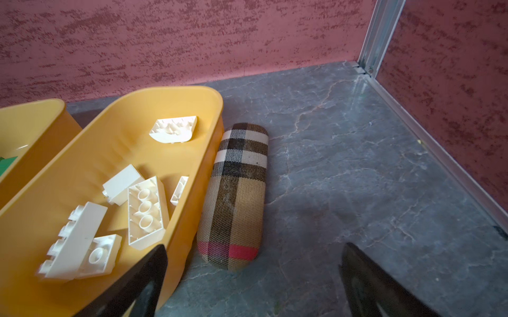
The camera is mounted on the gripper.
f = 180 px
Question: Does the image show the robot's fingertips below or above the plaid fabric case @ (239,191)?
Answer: below

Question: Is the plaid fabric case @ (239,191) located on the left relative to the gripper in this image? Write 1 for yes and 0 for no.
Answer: 1

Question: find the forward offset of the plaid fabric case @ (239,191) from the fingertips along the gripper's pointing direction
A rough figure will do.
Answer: 8 cm

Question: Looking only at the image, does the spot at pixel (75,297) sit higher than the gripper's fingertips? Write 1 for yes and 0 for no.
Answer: 0

